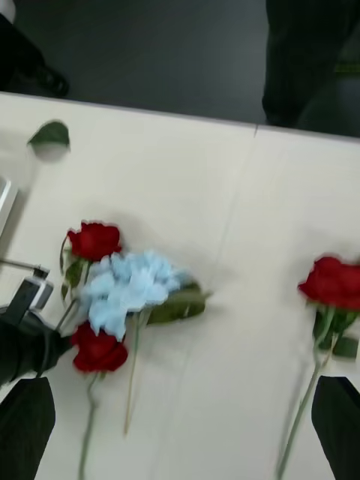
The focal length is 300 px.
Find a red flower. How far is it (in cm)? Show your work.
Pixel: (103, 352)
Edges: (71, 338), (119, 366)
Span in the image = sqrt((119 - 71)**2 + (366 - 338)**2) = 56 px
Actual span ~ 8.8 cm
Distance = focal length * actual span / span in the image = 300 * 8.8 / 56 = 47.1 cm
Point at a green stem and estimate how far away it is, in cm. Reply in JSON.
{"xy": [93, 406], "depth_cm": 48.4}
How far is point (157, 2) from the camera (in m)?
1.49
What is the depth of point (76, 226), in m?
0.56
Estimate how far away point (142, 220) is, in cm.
51.9
